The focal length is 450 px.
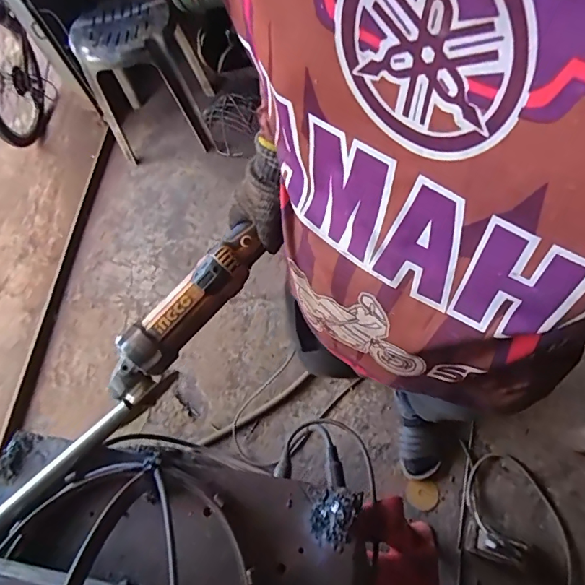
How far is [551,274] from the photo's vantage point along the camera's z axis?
0.21 metres

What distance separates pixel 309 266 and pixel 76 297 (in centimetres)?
135.5

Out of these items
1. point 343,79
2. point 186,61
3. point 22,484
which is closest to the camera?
point 343,79

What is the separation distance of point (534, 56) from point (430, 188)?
7.9 centimetres

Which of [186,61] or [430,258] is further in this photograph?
[186,61]

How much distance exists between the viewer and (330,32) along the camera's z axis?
20.4 cm

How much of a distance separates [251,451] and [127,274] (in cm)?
70.1

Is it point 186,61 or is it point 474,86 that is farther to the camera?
point 186,61

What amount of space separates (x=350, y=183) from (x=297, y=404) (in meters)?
1.07

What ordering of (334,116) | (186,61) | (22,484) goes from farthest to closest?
(186,61), (22,484), (334,116)

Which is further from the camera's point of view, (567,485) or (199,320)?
(567,485)

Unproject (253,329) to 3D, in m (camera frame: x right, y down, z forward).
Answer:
(-0.116, 0.108, 1.369)

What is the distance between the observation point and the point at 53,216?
1639 mm

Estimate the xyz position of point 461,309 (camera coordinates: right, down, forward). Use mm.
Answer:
(98, 10, 261)

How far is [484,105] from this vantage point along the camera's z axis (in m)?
0.18

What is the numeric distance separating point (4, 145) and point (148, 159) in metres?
0.76

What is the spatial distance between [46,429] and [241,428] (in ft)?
1.88

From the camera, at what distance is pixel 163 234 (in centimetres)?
154.9

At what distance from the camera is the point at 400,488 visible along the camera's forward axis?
1154 mm

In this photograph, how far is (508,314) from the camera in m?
0.25

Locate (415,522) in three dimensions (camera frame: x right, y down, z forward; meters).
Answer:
(0.298, 0.551, 1.115)

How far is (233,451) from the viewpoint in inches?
48.06

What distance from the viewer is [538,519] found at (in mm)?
1072
